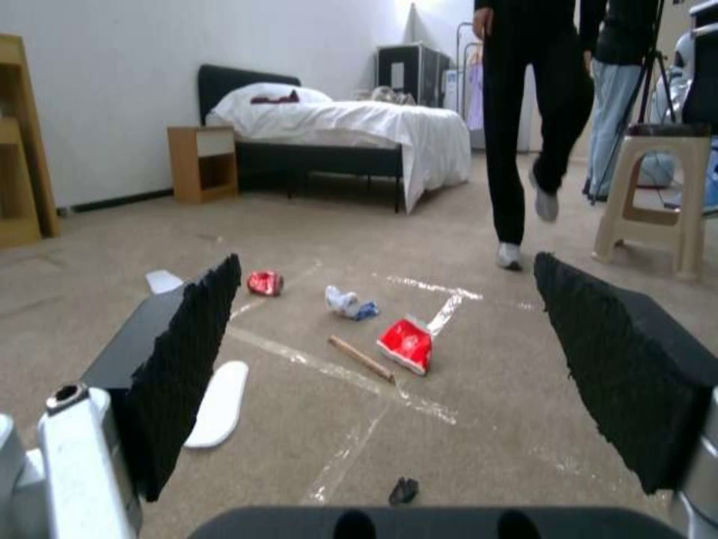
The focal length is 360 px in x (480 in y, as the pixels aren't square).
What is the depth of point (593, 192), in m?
2.879
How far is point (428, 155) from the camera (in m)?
2.791
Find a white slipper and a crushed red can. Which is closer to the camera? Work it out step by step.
White slipper: at (218, 416), depth ≈ 80.8 cm
Crushed red can: at (404, 343), depth ≈ 101.0 cm
Comparison: 80.8 < 101.0
Answer: white slipper
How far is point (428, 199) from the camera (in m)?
3.000
